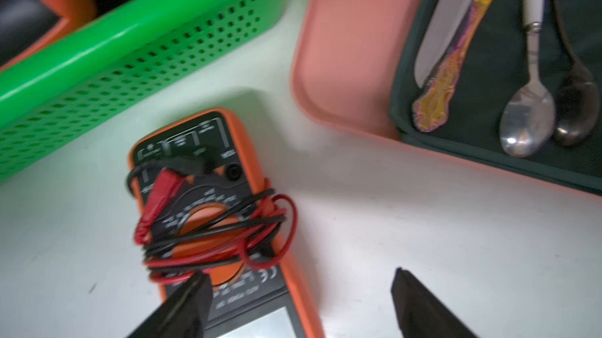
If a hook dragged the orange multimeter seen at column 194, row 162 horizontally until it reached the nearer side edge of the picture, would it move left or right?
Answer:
Left.
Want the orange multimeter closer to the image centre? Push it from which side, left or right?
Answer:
Left.
